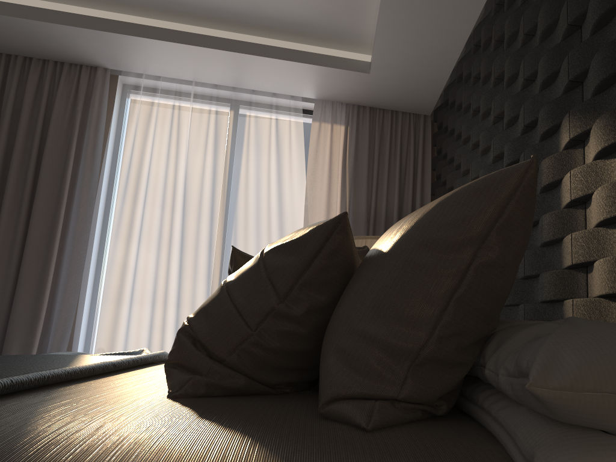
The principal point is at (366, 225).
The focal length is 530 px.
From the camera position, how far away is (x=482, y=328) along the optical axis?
0.97 meters

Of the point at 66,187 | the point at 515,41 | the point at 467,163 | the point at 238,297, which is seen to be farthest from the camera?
the point at 66,187

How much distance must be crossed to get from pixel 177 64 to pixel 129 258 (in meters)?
1.40

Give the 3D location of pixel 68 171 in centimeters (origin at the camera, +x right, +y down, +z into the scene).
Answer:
(-201, -37, 357)

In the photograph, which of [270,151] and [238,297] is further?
[270,151]

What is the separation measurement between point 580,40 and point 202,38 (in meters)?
2.54

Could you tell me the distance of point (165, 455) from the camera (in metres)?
0.68

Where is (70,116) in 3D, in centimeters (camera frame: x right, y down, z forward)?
(-207, -76, 370)

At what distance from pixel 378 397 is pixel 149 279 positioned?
317cm

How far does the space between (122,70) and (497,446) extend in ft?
12.9

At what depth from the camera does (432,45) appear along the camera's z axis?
3265 mm

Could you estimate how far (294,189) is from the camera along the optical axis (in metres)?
4.03

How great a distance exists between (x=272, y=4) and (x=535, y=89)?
186 cm

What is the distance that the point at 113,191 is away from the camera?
3.72 m

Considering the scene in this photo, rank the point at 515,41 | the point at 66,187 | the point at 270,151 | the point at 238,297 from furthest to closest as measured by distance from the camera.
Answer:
1. the point at 270,151
2. the point at 66,187
3. the point at 515,41
4. the point at 238,297

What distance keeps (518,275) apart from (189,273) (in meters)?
2.41

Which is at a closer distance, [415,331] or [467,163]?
[415,331]

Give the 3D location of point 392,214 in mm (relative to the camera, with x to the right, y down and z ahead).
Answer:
(208, -89, 4174)

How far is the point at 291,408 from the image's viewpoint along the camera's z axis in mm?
1009

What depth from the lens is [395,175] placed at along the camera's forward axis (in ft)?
13.9

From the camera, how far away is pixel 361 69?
12.0 ft

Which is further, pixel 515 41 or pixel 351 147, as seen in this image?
pixel 351 147

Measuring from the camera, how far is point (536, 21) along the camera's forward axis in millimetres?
2091
